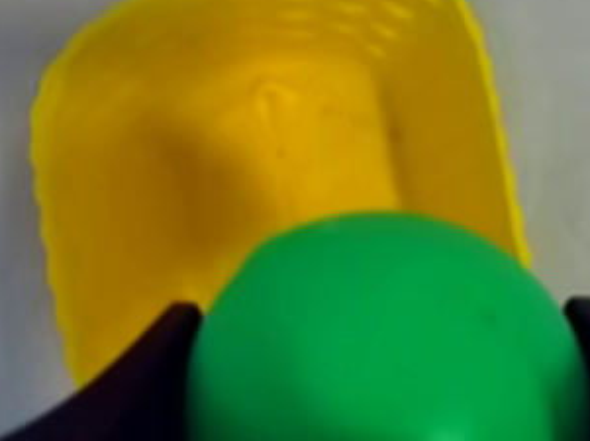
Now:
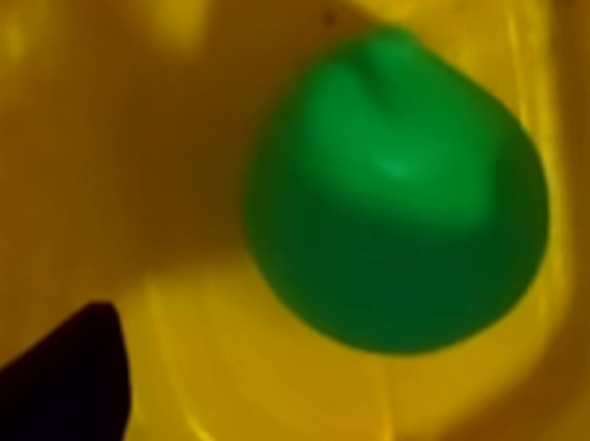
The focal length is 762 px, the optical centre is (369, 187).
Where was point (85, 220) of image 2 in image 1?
[160, 248]
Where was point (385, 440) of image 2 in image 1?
hidden
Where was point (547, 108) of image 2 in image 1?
[392, 190]
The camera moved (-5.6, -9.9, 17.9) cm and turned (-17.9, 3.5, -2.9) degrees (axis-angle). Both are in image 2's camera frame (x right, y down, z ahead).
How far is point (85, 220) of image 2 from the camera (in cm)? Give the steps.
Match in image 1: (160, 248)
Lens distortion: too large to triangulate
Estimated depth ≈ 18.1 cm
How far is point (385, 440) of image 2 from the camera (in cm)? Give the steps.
Match in image 1: hidden, so can't triangulate
Estimated depth ≈ 22.5 cm
